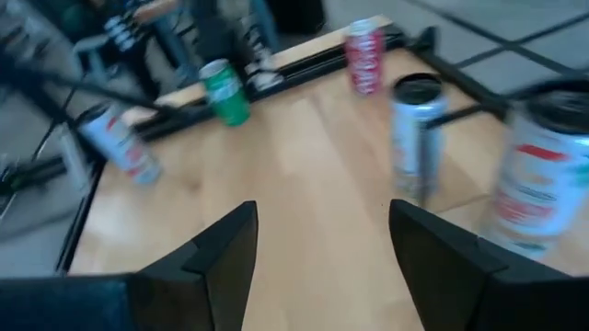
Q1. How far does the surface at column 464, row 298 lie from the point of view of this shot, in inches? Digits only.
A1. 2.6

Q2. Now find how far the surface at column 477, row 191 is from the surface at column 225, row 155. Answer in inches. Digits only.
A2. 16.2

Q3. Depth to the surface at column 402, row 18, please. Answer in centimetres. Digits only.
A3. 265.8

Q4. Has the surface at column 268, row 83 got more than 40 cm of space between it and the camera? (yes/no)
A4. yes

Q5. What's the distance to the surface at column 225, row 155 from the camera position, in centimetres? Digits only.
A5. 57.1

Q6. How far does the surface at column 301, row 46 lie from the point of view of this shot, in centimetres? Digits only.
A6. 79.7

